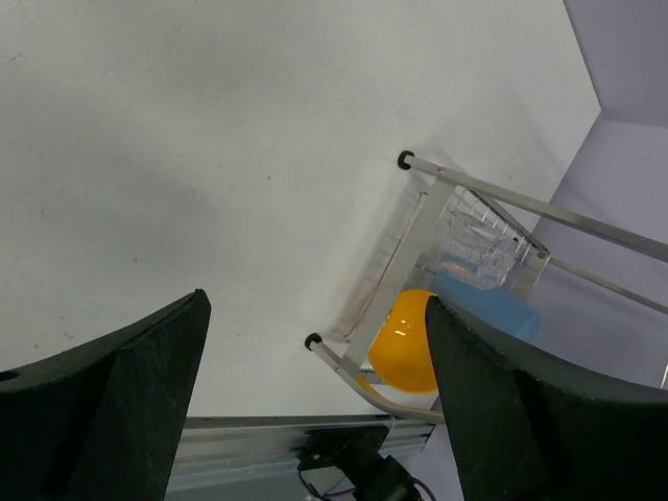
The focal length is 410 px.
> I need the actual distance from the point at (642, 110) to the point at (613, 321), not the on-screen one.
They're about 0.387 m apart.
> Please verify whether the lens is less than 0.15 m from the point at (54, 232).
No.
> Estimate the camera's range to the point at (642, 110).
About 0.732 m from the camera.
> Which is the far one, the point at (113, 117) or the point at (402, 394)?
Farther: the point at (402, 394)
> camera to the point at (613, 321) distance pls
About 0.707 m from the camera.
